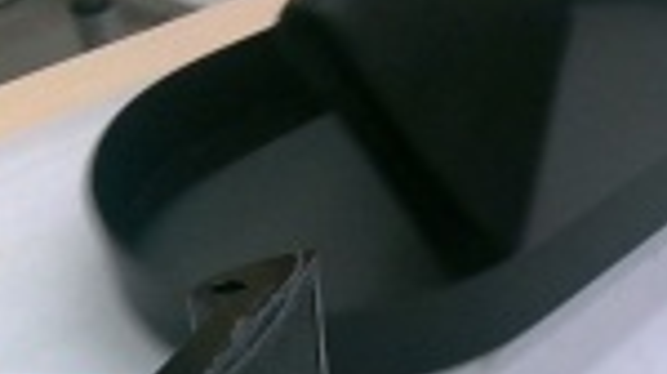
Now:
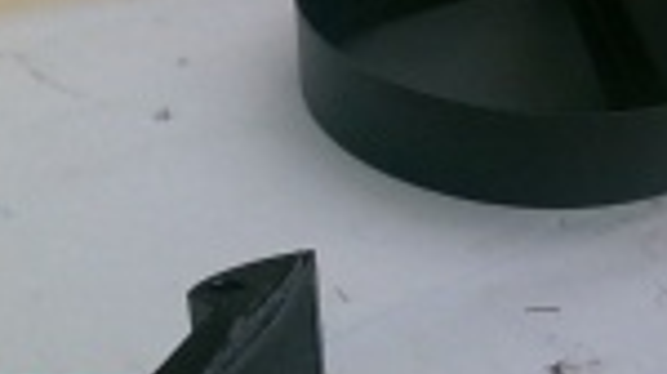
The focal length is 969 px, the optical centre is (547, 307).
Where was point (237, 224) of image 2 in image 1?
out of view
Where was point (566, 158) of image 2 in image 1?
[383, 342]
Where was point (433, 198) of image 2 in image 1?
out of view
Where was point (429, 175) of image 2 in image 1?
hidden
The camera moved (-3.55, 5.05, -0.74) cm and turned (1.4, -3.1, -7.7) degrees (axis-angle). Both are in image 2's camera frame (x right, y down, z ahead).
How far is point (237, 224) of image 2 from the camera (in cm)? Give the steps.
In image 1: out of view, so can't triangulate
Depth ≈ 25.5 cm
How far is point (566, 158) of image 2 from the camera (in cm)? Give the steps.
In image 1: (383, 342)
Lens distortion: small
Without the rotation = (383, 342) rotated by (-1.4, 3.1, 7.7) degrees = (431, 347)
Disparity in y = 347 - 158 = 189 px
Pixels from centre = 347 - 307 = 40 px
Depth = (focal length * move down - pixels from centre * move ahead) / disparity = (969 * 5.05 - 40 * (-0.74)) / 189 = (4893.45 - (-29.6)) / 189 = 4923.05 / 189 = 26.0 cm
